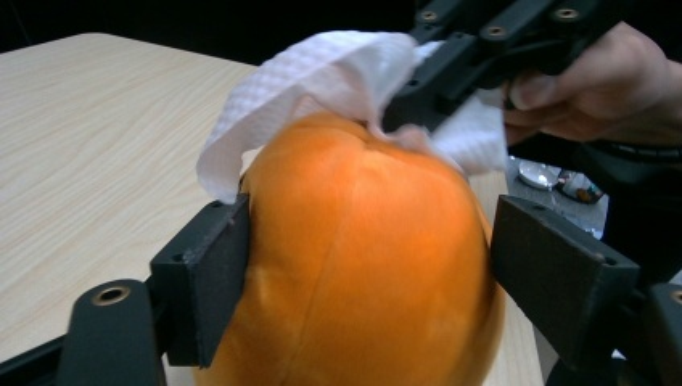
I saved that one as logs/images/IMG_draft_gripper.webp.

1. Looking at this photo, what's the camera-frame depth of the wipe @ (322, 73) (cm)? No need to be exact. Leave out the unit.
10
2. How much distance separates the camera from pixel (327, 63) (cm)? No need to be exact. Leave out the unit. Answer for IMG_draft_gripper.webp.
10
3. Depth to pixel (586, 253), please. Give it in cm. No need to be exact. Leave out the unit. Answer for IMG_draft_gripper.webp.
7
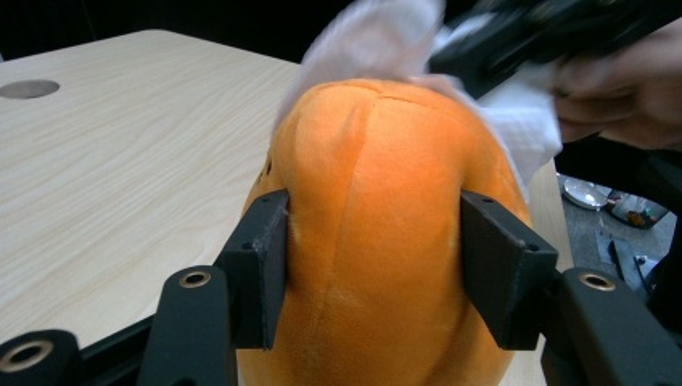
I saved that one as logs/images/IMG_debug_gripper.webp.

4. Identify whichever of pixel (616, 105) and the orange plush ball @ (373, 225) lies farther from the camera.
pixel (616, 105)
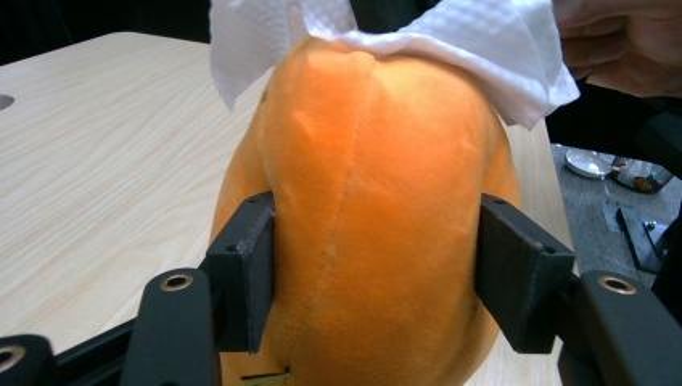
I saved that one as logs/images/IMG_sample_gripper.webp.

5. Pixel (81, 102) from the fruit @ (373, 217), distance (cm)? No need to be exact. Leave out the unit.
39
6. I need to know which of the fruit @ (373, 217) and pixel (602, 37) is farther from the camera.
pixel (602, 37)
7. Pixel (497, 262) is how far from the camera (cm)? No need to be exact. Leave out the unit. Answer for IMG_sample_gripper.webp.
8
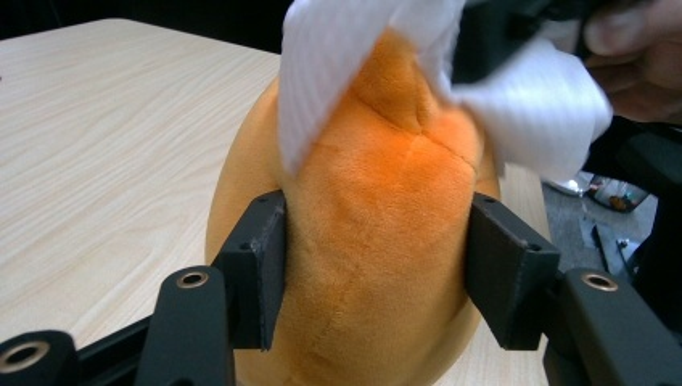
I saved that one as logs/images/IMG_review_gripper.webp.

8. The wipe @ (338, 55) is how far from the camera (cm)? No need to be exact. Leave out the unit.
8
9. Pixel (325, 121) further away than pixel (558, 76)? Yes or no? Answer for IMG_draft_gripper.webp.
no
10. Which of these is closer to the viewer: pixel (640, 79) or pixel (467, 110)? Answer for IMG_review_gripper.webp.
pixel (467, 110)
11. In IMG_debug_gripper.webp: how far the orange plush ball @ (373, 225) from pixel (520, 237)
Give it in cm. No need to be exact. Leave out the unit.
3
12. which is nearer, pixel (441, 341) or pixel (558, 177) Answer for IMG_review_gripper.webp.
pixel (441, 341)
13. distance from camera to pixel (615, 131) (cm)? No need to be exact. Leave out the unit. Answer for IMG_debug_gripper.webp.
21
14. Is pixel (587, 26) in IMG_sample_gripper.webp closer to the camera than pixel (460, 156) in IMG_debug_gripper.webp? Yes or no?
no
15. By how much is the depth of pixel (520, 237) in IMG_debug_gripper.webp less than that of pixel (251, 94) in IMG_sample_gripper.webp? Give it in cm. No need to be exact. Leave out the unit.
30
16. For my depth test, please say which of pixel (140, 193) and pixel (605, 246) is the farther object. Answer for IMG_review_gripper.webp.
pixel (605, 246)
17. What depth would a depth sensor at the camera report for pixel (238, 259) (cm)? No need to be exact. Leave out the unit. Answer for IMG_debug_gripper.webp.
7
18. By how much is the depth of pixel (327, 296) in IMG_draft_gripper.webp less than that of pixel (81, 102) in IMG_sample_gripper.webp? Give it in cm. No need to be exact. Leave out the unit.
27
